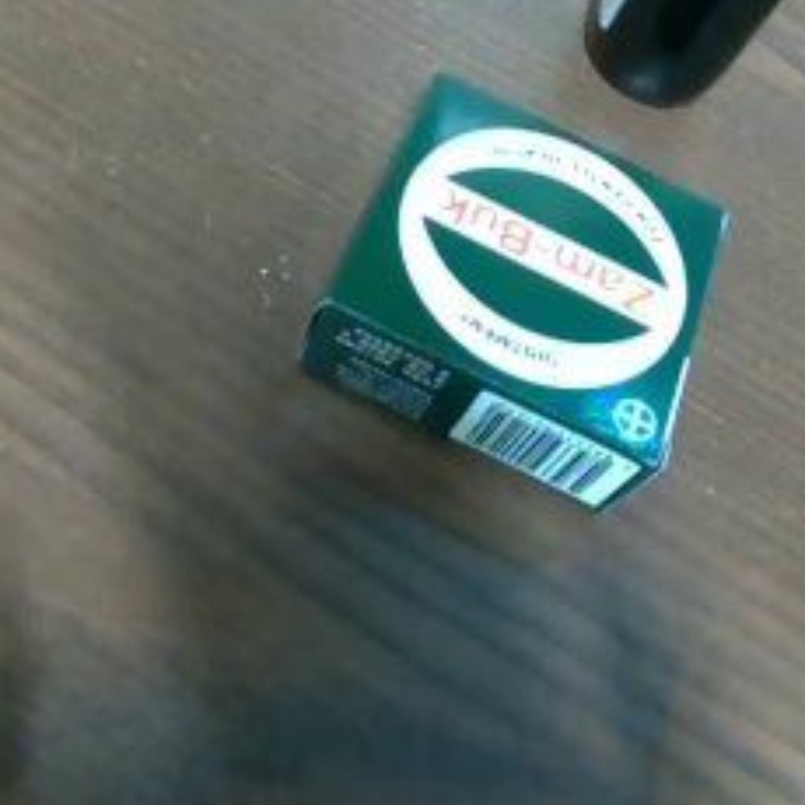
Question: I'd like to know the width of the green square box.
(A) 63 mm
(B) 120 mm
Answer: (A)

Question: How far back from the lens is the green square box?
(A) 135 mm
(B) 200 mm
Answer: (B)

